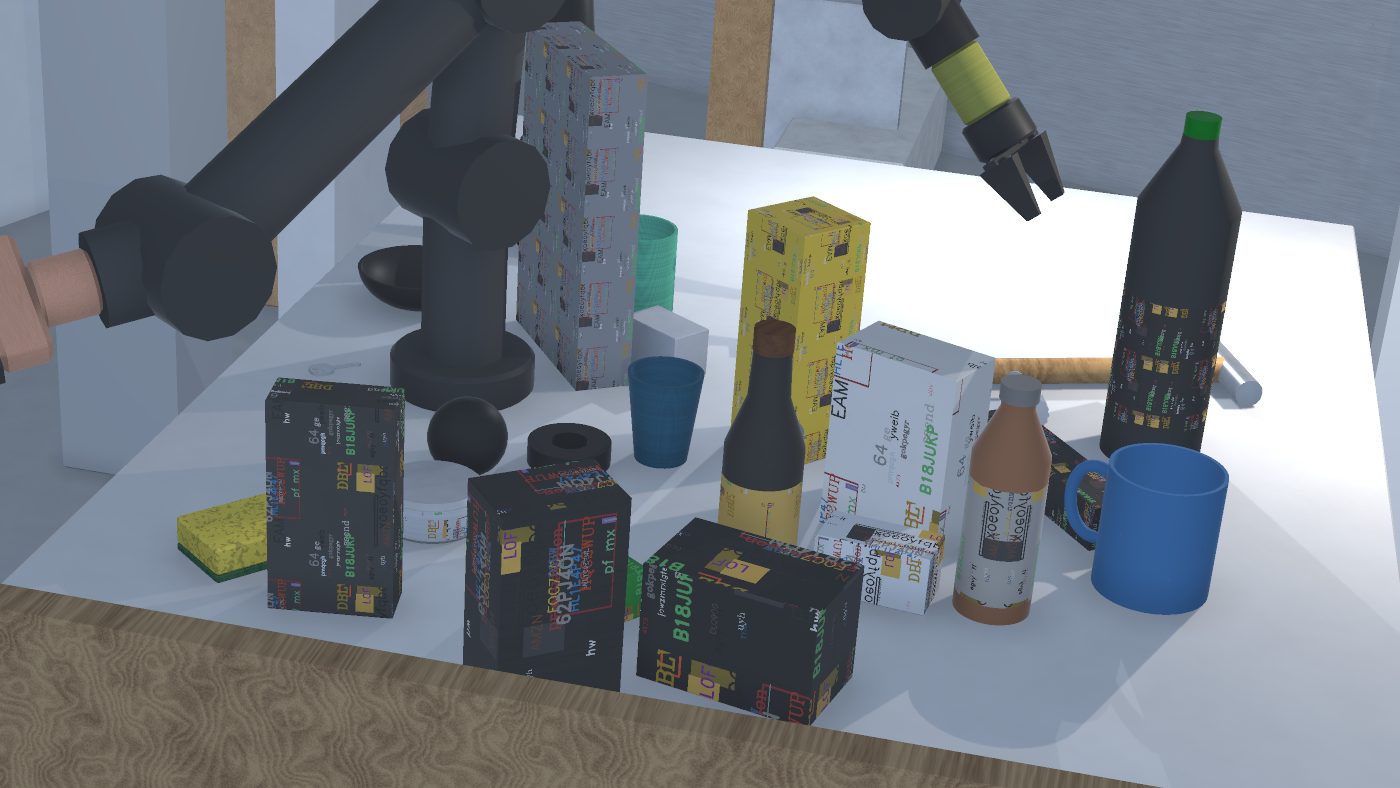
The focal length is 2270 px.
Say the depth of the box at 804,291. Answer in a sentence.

The box at 804,291 lies at roughly 1.87 m from the camera.

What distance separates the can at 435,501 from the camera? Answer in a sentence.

The depth of the can at 435,501 is 1.77 m.

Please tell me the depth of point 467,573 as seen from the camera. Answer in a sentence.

Point 467,573 appears at a camera distance of 1.54 m.

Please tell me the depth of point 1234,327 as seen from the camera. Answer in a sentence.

The photo places point 1234,327 at a depth of 2.31 m.

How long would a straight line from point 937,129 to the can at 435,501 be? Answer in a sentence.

The 3D distance between point 937,129 and the can at 435,501 comes to 3.46 m.

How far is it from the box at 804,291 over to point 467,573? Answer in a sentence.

In the real scene, the box at 804,291 and point 467,573 are separated by 0.46 m, point to point.

